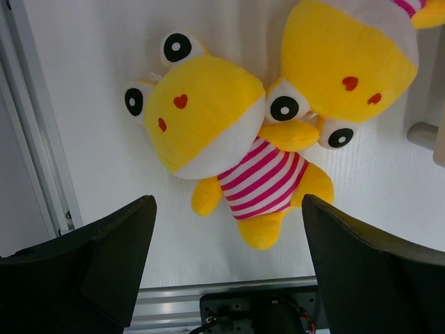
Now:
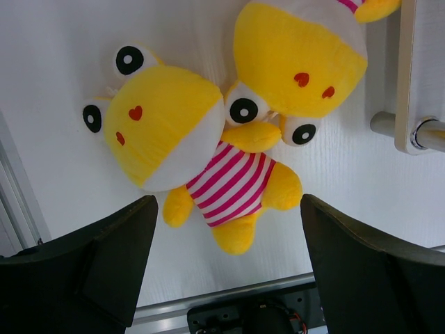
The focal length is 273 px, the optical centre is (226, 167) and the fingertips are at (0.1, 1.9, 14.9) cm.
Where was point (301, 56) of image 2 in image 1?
[353, 59]
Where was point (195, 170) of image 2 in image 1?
[230, 162]
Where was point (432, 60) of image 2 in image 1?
out of view
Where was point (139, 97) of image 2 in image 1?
[185, 85]
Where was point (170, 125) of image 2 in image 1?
[213, 117]
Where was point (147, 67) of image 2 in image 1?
[194, 56]
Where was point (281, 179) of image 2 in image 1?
[313, 180]
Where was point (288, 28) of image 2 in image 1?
[343, 29]
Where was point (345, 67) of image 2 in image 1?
[395, 75]
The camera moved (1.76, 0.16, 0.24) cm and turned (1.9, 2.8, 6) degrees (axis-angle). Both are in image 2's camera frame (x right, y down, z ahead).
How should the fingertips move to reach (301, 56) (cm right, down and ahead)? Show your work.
In image 1: (353, 59)
Lens distortion: small
Corrected for the turn = (353, 59) rotated by (-1.9, -2.8, -6) degrees = (325, 60)
Shift in x = 325 - 301 = 24 px
Pixels from centre = 325 - 226 = 99 px
Depth = (focal length · move right - pixels from centre · move ahead) / shift = (273 · 1.76 - 99 · 0.24) / 24 = (480.48 - 23.76) / 24 = 456.72 / 24 = 19.0 cm
Right of the camera = (x - centre x) · depth / focal length = (301 - 226) · 19.0 / 273 = 5.2 cm
Down from the camera = (y - centre y) · depth / focal length = (56 - 167) · 19.0 / 273 = -7.7 cm
From the fingertips = (right, down, depth) - fingertips = (5.2, -7.7, 19.0) - (0.1, 1.9, 14.9) = (5.1, -9.6, 4.1) cm
Between the fingers? no
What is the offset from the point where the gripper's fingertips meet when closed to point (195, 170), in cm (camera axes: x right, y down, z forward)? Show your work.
In image 1: (230, 162)
Lens distortion: small
Corrected for the turn = (230, 162) rotated by (-1.9, -2.8, -6) degrees = (217, 171)
Shift in x = 217 - 195 = 22 px
Pixels from centre = 217 - 226 = -9 px
Depth = (focal length · move right - pixels from centre · move ahead) / shift = (273 · 1.76 - (-9) · 0.24) / 22 = (480.48 - (-2.16)) / 22 = 482.64 / 22 = 21.9 cm
Right of the camera = (x - centre x) · depth / focal length = (195 - 226) · 21.9 / 273 = -2.5 cm
Down from the camera = (y - centre y) · depth / focal length = (170 - 167) · 21.9 / 273 = 0.2 cm
From the fingertips = (right, down, depth) - fingertips = (-2.5, 0.2, 21.9) - (0.1, 1.9, 14.9) = (-2.6, -1.7, 7.0) cm
Between the fingers? no
